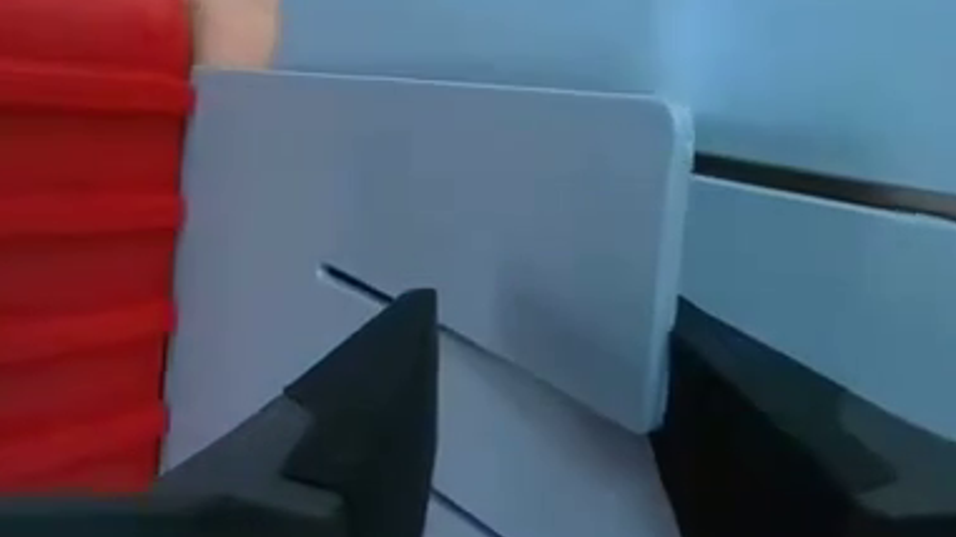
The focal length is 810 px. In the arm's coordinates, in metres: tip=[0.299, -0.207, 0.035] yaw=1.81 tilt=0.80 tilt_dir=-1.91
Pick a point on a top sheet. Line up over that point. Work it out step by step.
Top sheet: pixel (455, 207)
Spot straight below the gripper: (541, 320)
Offset right in the picture ≈ -0.017 m
Offset up in the picture ≈ 0.015 m
Picture right, in the arm's axes = (cos(yaw), sin(yaw)) = (cos(1.81), sin(1.81)) = (-0.237, 0.972)
Picture up, in the arm's axes = (-sin(yaw), cos(yaw)) = (-0.972, -0.237)
Move = offset right × picture right + offset up × picture up = -0.017 × (-0.237, 0.972) + 0.015 × (-0.972, -0.237) = (-0.011, -0.020) m
Goal = tip + move = (0.299, -0.207) + (-0.011, -0.020) = (0.288, -0.227) m
Distance to move = √((-0.011)² + (-0.020)²) = 0.023 m
Lined up to begin with (within 0.02 m)? 0.023 ≥ 0.02, so no
